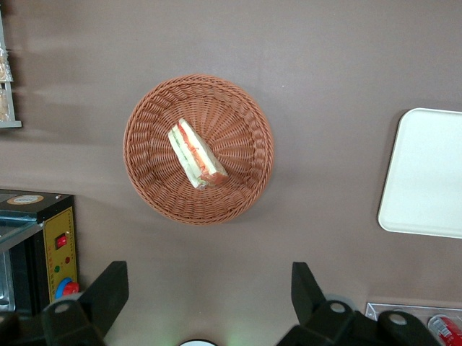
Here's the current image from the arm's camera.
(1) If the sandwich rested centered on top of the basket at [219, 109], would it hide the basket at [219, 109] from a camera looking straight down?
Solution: No
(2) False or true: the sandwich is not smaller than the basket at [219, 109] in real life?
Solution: False
